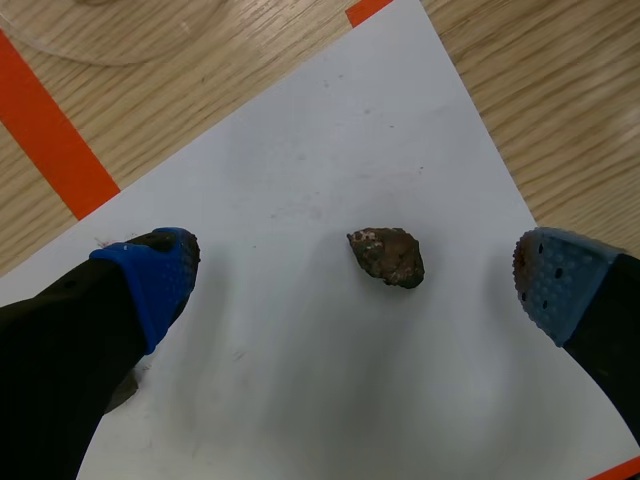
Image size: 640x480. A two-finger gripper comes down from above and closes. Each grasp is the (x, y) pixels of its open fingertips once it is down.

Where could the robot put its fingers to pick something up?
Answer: [[363, 296], [411, 195]]

